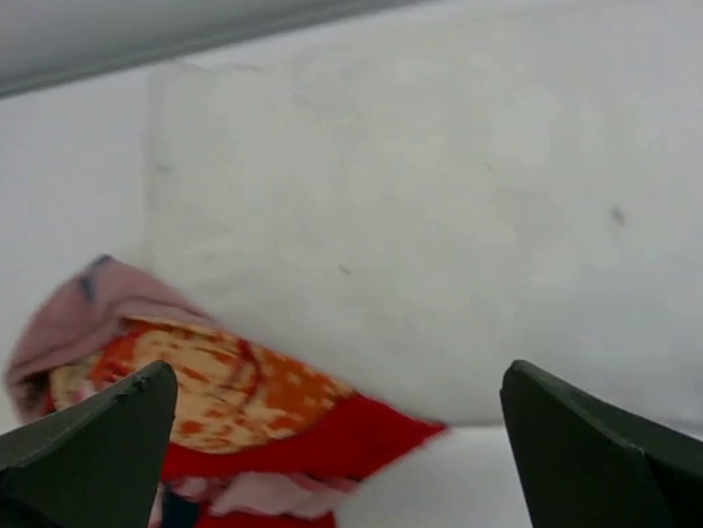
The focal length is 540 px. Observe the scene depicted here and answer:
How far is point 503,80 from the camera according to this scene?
0.53 metres

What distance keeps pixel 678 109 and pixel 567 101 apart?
9.3 centimetres

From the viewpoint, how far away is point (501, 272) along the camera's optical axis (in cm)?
47.6

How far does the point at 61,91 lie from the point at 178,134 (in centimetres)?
18.9

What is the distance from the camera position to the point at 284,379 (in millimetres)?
383

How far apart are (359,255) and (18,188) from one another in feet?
1.41

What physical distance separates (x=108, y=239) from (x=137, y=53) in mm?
262

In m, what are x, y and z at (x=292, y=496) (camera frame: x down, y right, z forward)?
(0.185, -0.047, 0.420)

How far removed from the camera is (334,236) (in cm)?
52.3

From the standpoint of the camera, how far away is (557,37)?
53.2cm

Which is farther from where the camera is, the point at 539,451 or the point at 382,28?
the point at 382,28

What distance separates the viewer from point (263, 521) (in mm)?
428

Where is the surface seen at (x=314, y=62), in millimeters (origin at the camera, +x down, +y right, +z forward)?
(-216, -40, 592)

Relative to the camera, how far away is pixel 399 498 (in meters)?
0.44

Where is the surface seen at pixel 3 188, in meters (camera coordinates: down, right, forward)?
(-0.091, -0.418, 0.644)

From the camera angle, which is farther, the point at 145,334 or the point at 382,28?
the point at 382,28

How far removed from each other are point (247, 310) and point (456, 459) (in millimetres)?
235

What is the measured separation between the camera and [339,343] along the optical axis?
49.1 centimetres

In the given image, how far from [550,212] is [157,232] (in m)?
0.39

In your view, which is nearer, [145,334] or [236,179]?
[145,334]

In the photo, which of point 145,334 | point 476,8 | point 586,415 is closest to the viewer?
point 586,415

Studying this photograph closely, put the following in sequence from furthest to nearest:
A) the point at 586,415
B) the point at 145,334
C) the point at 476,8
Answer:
the point at 476,8, the point at 145,334, the point at 586,415

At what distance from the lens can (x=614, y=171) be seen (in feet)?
1.57
